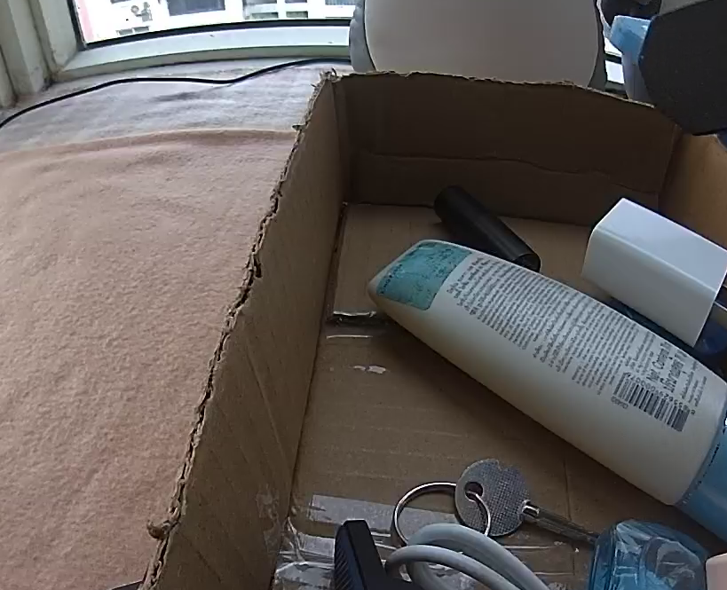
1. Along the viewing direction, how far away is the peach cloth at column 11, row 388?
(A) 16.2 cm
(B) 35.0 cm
A
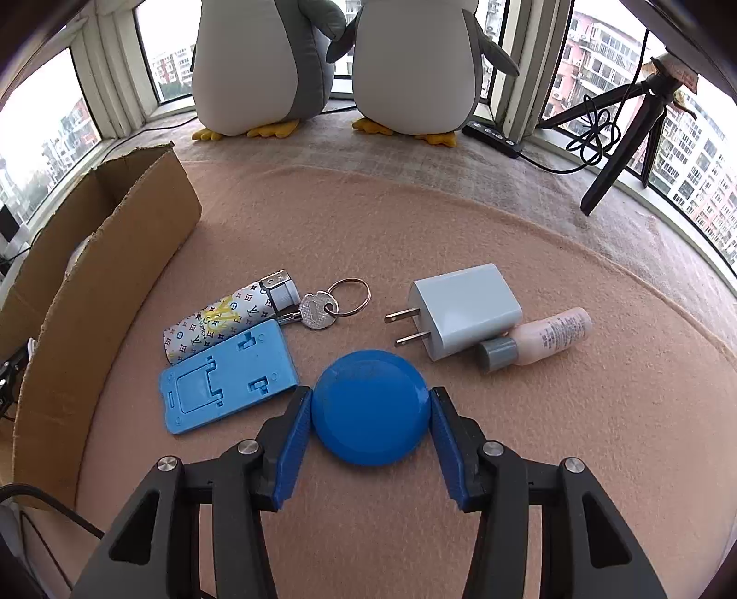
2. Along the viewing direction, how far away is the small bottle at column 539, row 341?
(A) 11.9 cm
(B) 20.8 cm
A
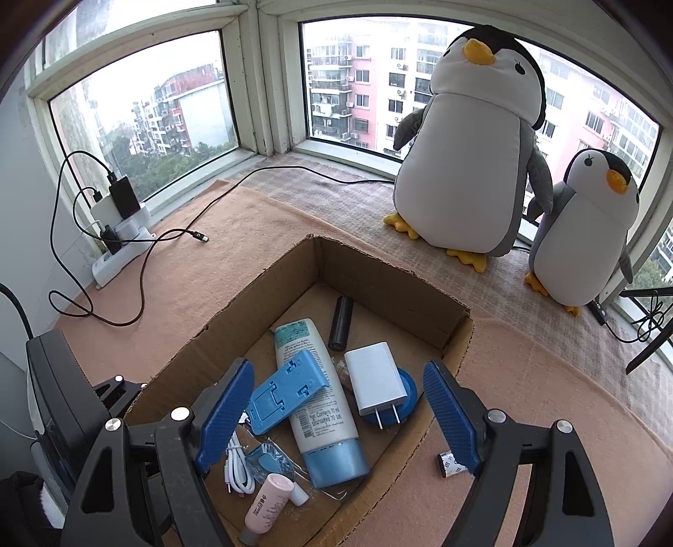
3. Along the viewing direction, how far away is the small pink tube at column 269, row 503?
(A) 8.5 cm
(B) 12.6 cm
B
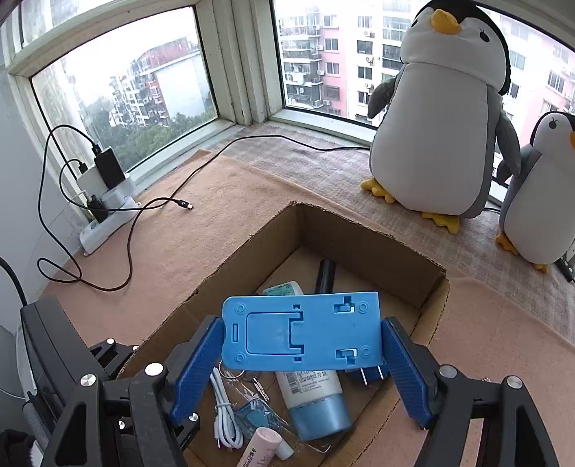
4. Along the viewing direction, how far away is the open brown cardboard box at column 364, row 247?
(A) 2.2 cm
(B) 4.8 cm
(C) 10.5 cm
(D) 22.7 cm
D
